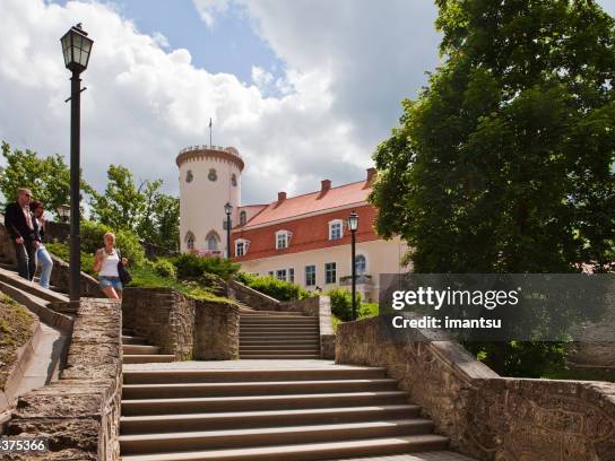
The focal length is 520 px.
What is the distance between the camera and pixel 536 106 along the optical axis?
9319 mm

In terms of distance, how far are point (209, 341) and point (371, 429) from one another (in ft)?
23.8

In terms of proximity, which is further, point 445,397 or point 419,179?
point 419,179

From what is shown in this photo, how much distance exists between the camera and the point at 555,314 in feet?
31.5

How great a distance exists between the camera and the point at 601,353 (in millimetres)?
25047

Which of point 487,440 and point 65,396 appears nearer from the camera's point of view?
point 65,396

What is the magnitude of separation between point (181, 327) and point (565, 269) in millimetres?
7803

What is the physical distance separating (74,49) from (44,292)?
4002mm

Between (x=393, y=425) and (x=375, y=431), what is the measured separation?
26 centimetres

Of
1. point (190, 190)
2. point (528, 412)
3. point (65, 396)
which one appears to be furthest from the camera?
point (190, 190)

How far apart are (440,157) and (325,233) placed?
29.0 meters

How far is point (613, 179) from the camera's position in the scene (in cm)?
997

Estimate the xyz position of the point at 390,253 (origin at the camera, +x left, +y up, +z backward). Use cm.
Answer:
(-566, -158, -3509)

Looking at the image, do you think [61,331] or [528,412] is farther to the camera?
[61,331]

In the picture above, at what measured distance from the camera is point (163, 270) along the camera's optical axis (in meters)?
20.2

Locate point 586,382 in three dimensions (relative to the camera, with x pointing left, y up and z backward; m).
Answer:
(-2.71, -1.48, -4.98)

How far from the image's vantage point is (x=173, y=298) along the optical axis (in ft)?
35.9

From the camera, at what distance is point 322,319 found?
1734 cm

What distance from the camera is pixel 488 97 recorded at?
391 inches

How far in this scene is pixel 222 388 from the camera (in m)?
6.65

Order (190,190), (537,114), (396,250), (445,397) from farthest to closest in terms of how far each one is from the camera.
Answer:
(190,190), (396,250), (537,114), (445,397)

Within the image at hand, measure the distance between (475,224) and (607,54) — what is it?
183 inches

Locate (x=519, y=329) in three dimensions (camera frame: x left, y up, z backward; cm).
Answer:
(-396, -185, -959)
